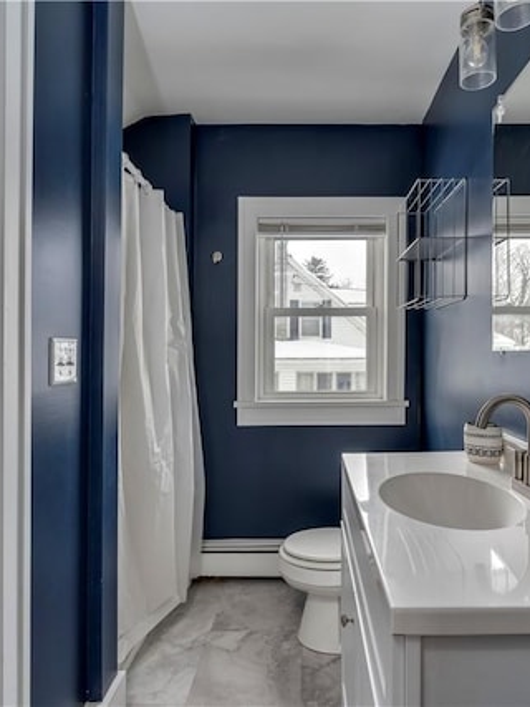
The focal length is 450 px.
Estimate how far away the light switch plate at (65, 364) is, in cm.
108.3
